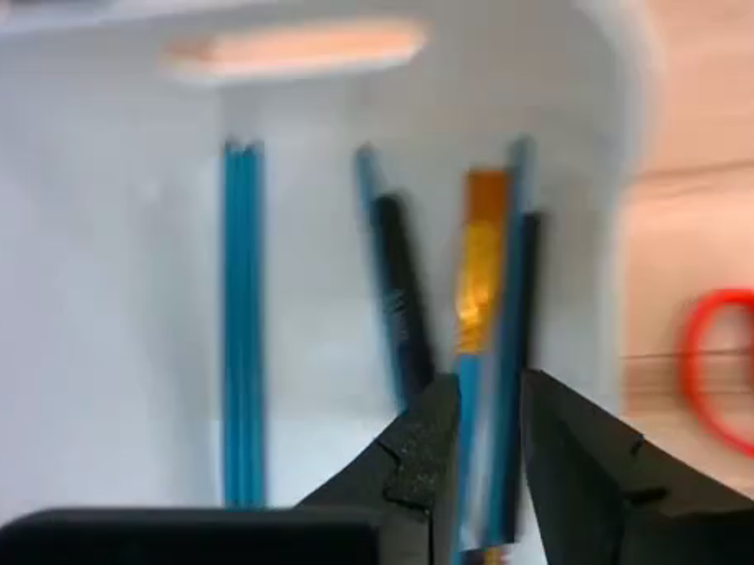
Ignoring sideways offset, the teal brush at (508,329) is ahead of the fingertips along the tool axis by 59 millimetres.
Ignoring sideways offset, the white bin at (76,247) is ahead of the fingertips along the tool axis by 53 millimetres.
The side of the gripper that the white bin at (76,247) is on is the left.
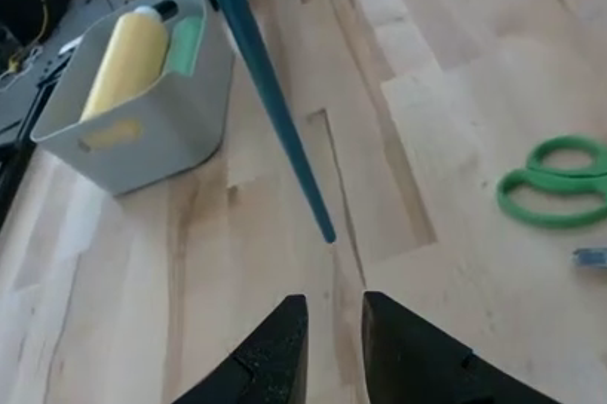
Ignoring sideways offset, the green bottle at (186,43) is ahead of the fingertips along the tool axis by 371 millimetres.
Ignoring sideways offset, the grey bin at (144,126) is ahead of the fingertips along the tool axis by 269 millimetres.
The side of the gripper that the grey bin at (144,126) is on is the left.
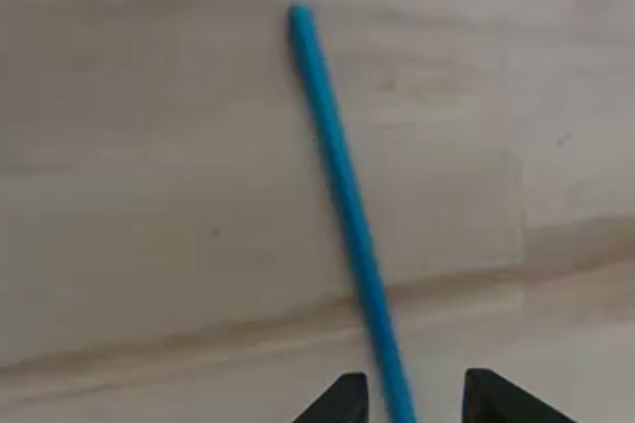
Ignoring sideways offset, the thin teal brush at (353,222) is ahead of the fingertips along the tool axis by 19 millimetres.
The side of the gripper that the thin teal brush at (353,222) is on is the left.
